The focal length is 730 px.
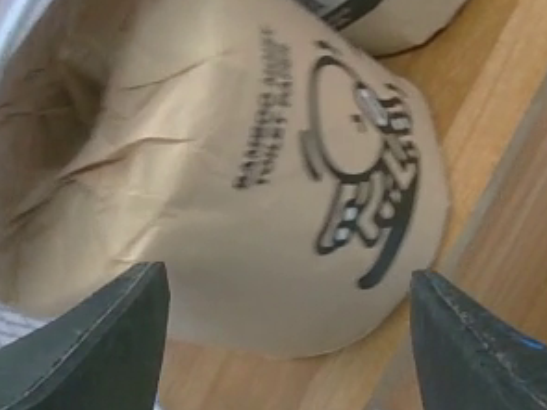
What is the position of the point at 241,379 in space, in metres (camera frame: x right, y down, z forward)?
(-0.012, 0.065, 0.274)

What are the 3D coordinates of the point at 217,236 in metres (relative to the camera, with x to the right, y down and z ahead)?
(-0.013, 0.007, 0.169)

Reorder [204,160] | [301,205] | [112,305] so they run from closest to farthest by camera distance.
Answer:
1. [112,305]
2. [204,160]
3. [301,205]

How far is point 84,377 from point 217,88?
0.273 feet

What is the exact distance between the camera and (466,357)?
102 mm

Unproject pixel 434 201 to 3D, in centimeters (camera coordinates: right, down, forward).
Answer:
(5.0, -0.1, 22.6)

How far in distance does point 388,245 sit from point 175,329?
0.065m

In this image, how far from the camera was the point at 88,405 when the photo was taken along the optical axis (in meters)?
0.096

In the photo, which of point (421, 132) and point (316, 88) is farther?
point (421, 132)

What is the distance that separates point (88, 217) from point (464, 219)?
0.122 meters

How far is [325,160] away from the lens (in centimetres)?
18.4

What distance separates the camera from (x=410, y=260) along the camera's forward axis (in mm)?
222

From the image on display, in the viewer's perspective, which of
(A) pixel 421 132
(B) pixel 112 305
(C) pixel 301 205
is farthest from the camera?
(A) pixel 421 132

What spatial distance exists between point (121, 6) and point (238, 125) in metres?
0.046

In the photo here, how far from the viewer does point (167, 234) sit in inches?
6.37

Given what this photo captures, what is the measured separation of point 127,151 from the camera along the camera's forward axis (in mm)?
163

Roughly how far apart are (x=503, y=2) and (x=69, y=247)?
16.6 cm

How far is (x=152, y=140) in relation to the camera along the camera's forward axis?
160 mm

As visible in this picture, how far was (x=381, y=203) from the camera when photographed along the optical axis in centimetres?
20.3

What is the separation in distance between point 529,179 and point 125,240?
1.237ft

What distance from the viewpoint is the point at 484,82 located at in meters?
0.240

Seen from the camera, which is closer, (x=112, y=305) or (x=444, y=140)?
(x=112, y=305)

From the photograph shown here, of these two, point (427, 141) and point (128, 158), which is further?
point (427, 141)
